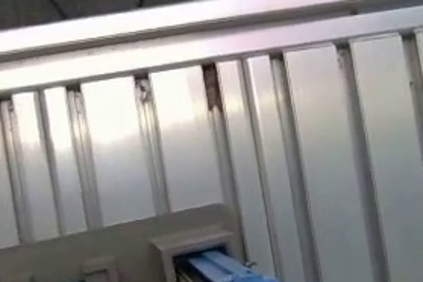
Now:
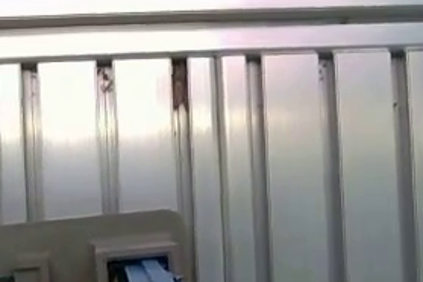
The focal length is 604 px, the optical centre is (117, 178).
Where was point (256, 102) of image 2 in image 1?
[284, 95]
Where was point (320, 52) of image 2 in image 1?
[337, 43]
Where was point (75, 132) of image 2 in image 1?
[122, 143]
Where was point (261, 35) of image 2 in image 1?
[280, 34]
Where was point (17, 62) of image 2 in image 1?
[62, 85]
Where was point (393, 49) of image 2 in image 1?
[403, 32]
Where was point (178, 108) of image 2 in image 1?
[212, 110]
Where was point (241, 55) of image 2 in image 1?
[265, 54]
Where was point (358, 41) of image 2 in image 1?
[370, 29]
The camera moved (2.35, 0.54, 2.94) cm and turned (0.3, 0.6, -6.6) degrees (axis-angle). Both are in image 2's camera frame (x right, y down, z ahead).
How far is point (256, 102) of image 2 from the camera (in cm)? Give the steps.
Match in image 1: (284, 95)
Lens distortion: small
Without the rotation = (284, 95) rotated by (-0.3, -0.6, 6.6) degrees = (285, 118)
Parallax in x = 285 - 256 = 29 px
Pixels from centre = 285 - 117 = 168 px
Depth = (focal length * move right - pixels from centre * move ahead) / parallax = (604 * 2.35 - 168 * 2.94) / 29 = (1419.4 - 493.92) / 29 = 925.48 / 29 = 31.9 cm
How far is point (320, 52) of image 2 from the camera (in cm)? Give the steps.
Match in image 1: (337, 43)
Lens distortion: small
Without the rotation = (337, 43) rotated by (-0.3, -0.6, 6.6) degrees = (343, 72)
Parallax in x = 343 - 320 = 23 px
Pixels from centre = 343 - 117 = 226 px
Depth = (focal length * move right - pixels from centre * move ahead) / parallax = (604 * 2.35 - 226 * 2.94) / 23 = (1419.4 - 664.44) / 23 = 754.96 / 23 = 32.8 cm
